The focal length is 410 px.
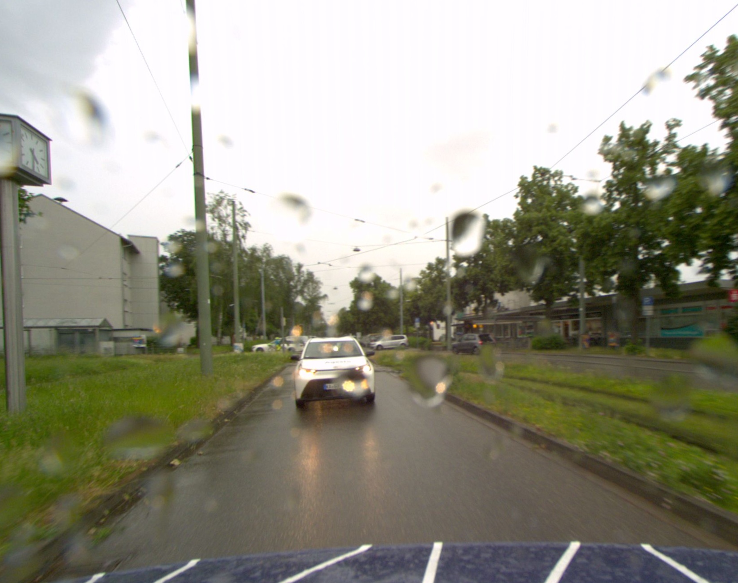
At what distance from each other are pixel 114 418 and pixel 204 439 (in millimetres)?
1277

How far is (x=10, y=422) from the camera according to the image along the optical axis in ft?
21.2

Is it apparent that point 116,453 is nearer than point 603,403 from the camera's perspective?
Yes

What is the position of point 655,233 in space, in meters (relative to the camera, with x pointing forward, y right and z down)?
(16.60, 12.89, -2.67)

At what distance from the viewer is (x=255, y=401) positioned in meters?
11.9

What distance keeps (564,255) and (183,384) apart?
2232cm

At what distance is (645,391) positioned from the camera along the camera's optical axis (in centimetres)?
799

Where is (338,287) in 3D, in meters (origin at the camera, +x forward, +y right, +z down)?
(57.41, -3.47, -0.31)

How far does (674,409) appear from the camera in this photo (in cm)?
641

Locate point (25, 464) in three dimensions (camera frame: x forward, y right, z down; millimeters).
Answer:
(4864, -3583, 1880)

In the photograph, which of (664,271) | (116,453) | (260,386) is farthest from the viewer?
(664,271)

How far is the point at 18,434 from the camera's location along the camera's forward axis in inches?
234

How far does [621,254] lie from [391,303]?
2205 inches

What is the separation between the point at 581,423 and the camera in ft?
18.6

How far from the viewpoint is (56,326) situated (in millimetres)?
35563

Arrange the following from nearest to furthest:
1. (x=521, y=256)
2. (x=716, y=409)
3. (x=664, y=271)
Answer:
(x=716, y=409) → (x=664, y=271) → (x=521, y=256)

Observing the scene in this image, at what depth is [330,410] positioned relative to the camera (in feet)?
29.1

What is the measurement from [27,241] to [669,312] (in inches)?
2078

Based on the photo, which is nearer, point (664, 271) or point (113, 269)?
point (664, 271)

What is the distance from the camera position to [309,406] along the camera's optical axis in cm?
832

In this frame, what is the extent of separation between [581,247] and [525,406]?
1497cm

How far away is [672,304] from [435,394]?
22.0 m
